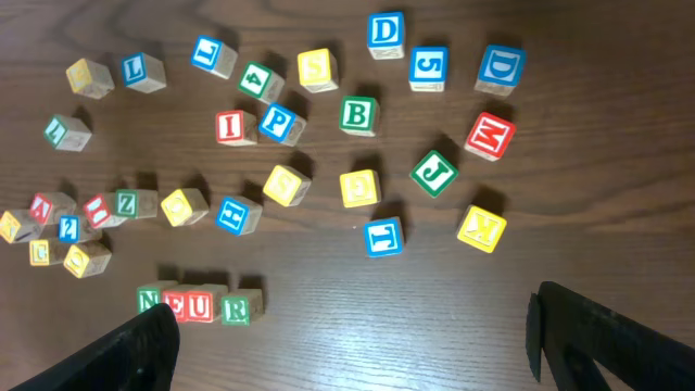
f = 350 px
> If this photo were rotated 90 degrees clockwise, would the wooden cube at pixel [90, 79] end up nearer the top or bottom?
top
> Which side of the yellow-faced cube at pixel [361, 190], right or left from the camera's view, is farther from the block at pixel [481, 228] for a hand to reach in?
left
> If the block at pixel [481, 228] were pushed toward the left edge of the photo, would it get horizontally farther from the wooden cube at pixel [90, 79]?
no
